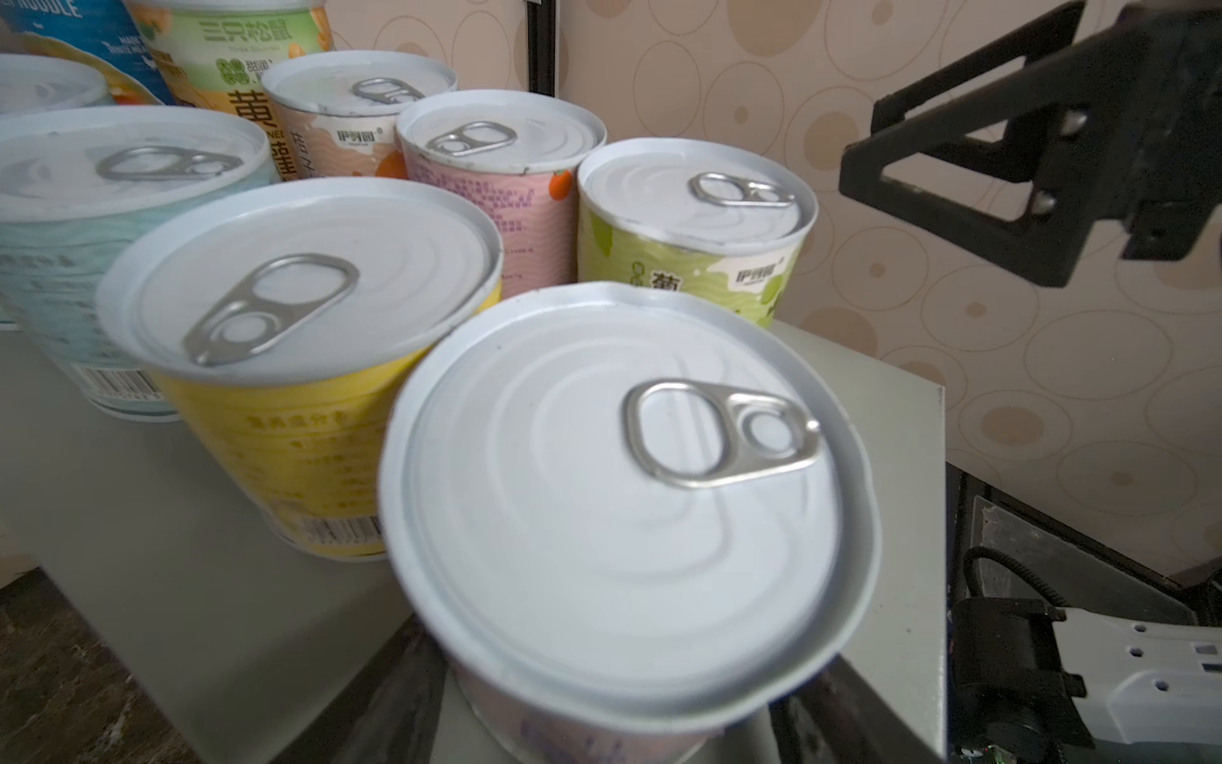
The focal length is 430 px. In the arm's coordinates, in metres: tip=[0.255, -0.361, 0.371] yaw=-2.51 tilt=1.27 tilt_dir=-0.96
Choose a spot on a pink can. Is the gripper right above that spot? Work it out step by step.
Pink can: pixel (498, 147)
Going straight down, the gripper lands at: (601, 629)
Gap right in the image ≈ -0.040 m
Gap up in the image ≈ 0.126 m
Image right, in the arm's axes = (cos(yaw), sin(yaw)) = (cos(-2.51), sin(-2.51)) = (-0.807, -0.590)
Image up, in the arm's axes = (-sin(yaw), cos(yaw)) = (0.590, -0.807)
Move = gap right * image right + gap up * image up = -0.040 * (-0.807, -0.590) + 0.126 * (0.590, -0.807) = (0.107, -0.078) m
New position = tip + move = (0.255, -0.361) + (0.107, -0.078) = (0.362, -0.439) m
Length of the move = sqrt(0.107^2 + (-0.078)^2) = 0.132 m
Lined up (within 0.02 m)? 0.132 >= 0.02, so no
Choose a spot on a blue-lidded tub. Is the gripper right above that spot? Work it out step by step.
Blue-lidded tub: pixel (104, 170)
Going straight down, the gripper lands at: (601, 629)
Gap right in the image ≈ -0.137 m
Gap up in the image ≈ 0.087 m
Image right, in the arm's axes = (cos(yaw), sin(yaw)) = (cos(-2.51), sin(-2.51)) = (-0.807, -0.590)
Image up, in the arm's axes = (-sin(yaw), cos(yaw)) = (0.590, -0.807)
Move = gap right * image right + gap up * image up = -0.137 * (-0.807, -0.590) + 0.087 * (0.590, -0.807) = (0.162, 0.011) m
New position = tip + move = (0.255, -0.361) + (0.162, 0.011) = (0.417, -0.350) m
Length of the move = sqrt(0.162^2 + 0.011^2) = 0.162 m
Lined up (within 0.02 m)? 0.162 >= 0.02, so no
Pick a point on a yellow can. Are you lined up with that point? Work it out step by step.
Yellow can: pixel (282, 304)
Going straight down, the gripper lands at: (601, 629)
Gap right in the image ≈ -0.067 m
Gap up in the image ≈ 0.038 m
Image right, in the arm's axes = (cos(yaw), sin(yaw)) = (cos(-2.51), sin(-2.51)) = (-0.807, -0.590)
Image up, in the arm's axes = (-sin(yaw), cos(yaw)) = (0.590, -0.807)
Move = gap right * image right + gap up * image up = -0.067 * (-0.807, -0.590) + 0.038 * (0.590, -0.807) = (0.076, 0.009) m
New position = tip + move = (0.255, -0.361) + (0.076, 0.009) = (0.331, -0.352) m
Length of the move = sqrt(0.076^2 + 0.009^2) = 0.077 m
Lined up (within 0.02 m)? 0.077 >= 0.02, so no
